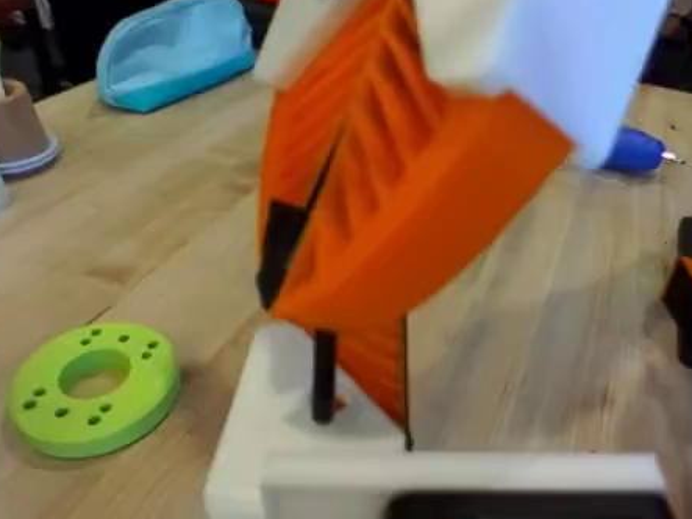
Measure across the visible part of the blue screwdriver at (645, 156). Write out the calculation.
Physical size ≈ 4.2 cm
Opposite edges: (636, 176), (654, 138)
Size in the image = sqrt((654 - 636)^2 + (176 - 138)^2) = 42 px
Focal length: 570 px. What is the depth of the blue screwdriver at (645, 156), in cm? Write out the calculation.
Depth = focal length * physical size / size in the image = 570 * 4.2 / 42 = 57.0 cm
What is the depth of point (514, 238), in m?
0.50
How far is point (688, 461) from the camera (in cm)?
33.4
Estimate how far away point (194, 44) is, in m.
0.68
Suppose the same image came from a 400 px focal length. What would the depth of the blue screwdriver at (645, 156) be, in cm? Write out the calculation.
Depth = focal length * physical size / size in the image = 400 * 4.2 / 42 = 40.0 cm
